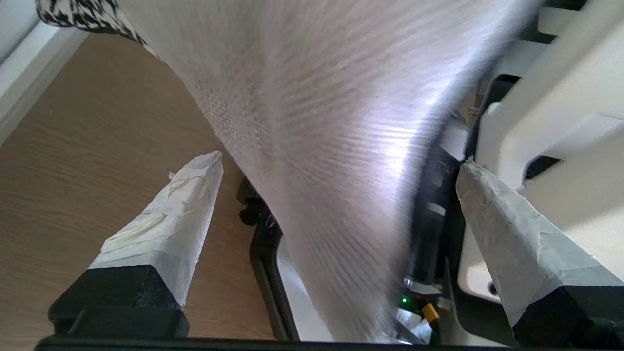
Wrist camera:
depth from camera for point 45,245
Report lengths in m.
0.438
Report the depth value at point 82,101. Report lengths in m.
0.492
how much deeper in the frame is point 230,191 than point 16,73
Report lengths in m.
0.206
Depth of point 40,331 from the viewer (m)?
0.420
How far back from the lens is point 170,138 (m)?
0.558
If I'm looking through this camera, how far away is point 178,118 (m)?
0.571
